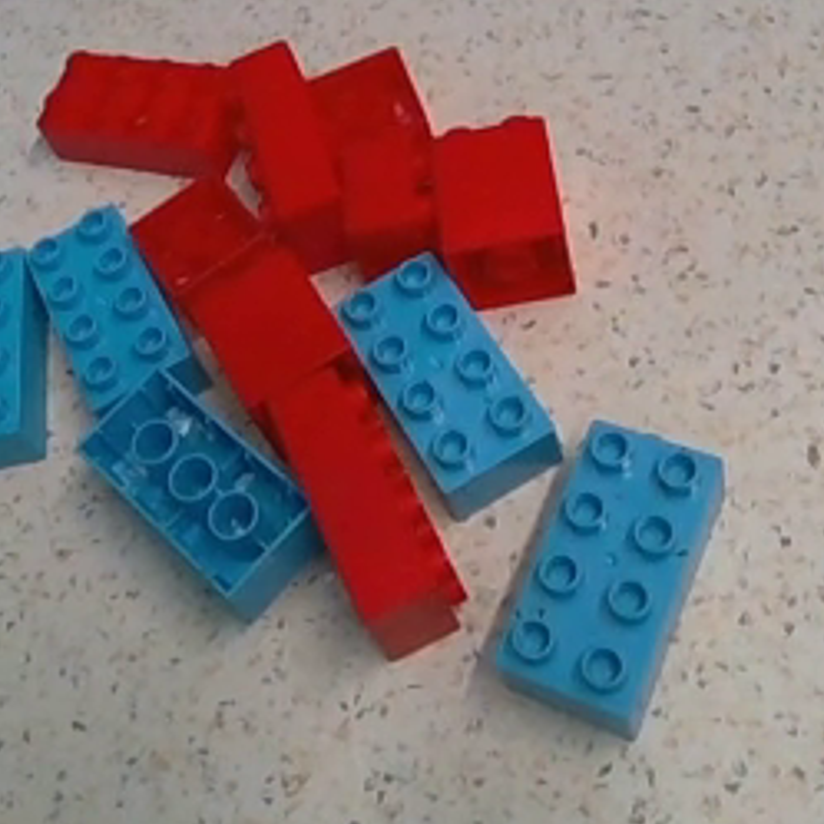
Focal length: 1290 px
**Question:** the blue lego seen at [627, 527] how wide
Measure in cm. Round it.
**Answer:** 3 cm

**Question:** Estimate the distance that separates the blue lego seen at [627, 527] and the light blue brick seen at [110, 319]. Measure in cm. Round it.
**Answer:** 15 cm

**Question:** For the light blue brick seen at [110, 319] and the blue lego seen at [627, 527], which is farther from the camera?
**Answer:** the light blue brick

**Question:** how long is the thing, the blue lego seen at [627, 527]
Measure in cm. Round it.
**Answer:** 7 cm

